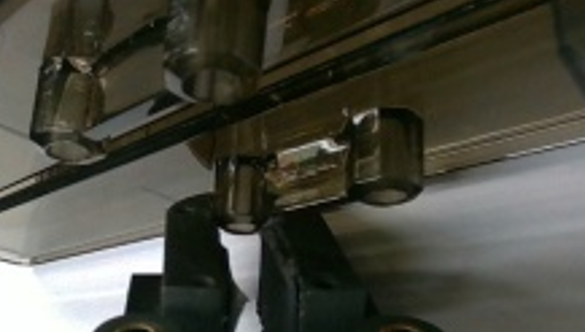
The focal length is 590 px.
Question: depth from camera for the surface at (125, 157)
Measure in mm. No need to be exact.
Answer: 84 millimetres

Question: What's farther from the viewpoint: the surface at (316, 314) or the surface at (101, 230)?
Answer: the surface at (101, 230)

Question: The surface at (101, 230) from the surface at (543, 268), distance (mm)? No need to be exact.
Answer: 84 millimetres

